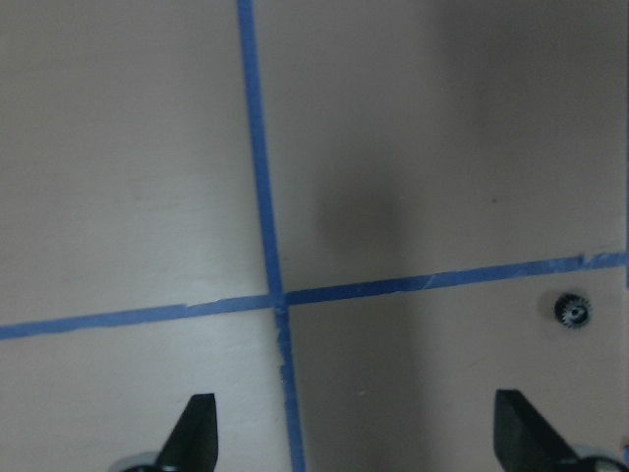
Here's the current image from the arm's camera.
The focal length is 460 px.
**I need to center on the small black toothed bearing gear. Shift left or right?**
right

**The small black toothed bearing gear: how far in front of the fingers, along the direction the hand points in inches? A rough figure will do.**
6 in

